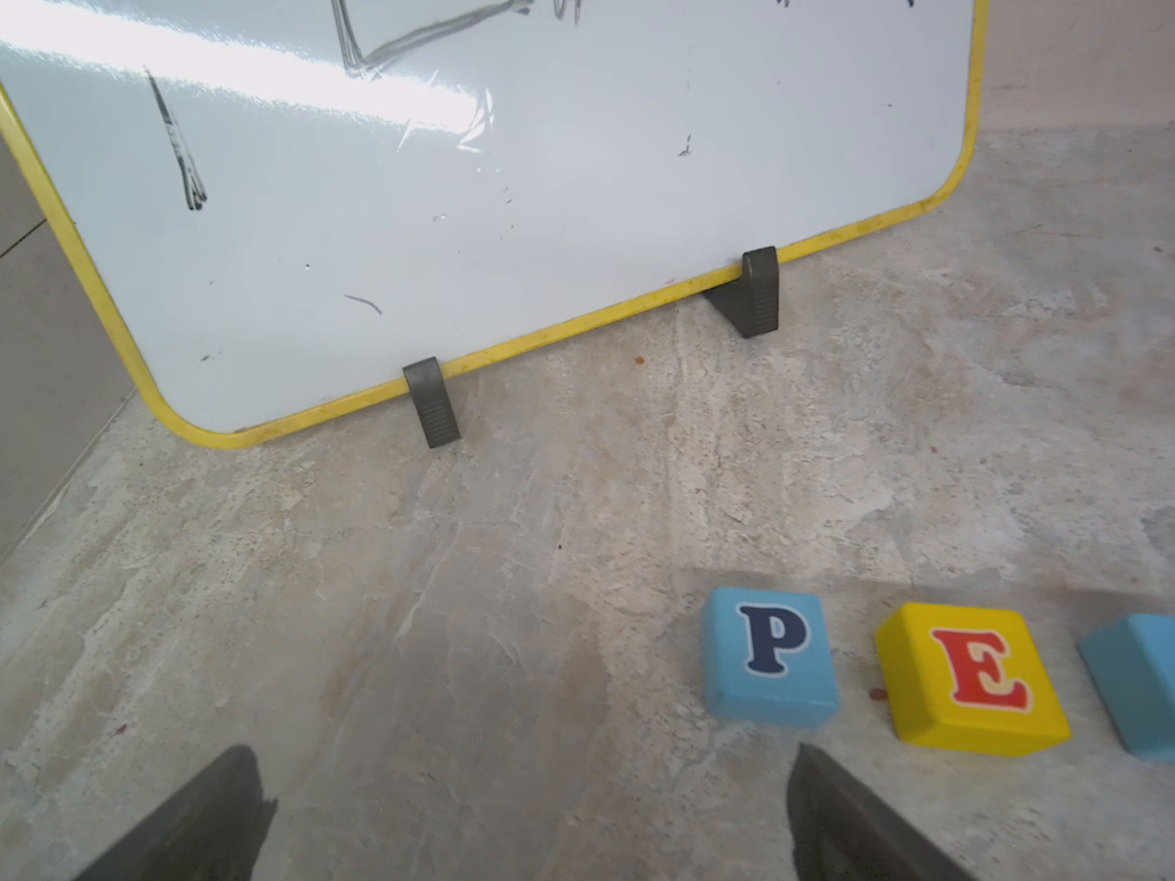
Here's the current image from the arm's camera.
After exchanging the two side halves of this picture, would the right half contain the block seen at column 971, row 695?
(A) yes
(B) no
B
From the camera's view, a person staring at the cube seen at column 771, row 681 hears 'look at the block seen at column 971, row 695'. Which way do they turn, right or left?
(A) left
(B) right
B
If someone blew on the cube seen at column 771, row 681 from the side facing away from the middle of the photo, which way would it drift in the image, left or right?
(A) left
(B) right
A
